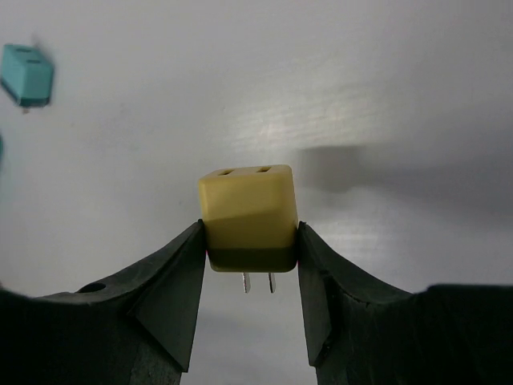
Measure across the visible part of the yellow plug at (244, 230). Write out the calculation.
Real size ≈ 4.0 cm
Edge pixels: (206, 235), (297, 224)
Apparent size = √((297 − 206)² + (235 − 224)²) = 92 px
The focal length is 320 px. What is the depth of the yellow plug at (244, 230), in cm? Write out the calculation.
Distance from the camera = focal length × real size ÷ apparent size = 320 × 4.0 ÷ 92 = 13.9 cm
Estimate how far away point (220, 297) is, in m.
0.253
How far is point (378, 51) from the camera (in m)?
0.150
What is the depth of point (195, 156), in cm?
22.6
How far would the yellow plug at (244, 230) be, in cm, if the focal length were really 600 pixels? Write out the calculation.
Distance from the camera = focal length × real size ÷ apparent size = 600 × 4.0 ÷ 92 = 26.1 cm
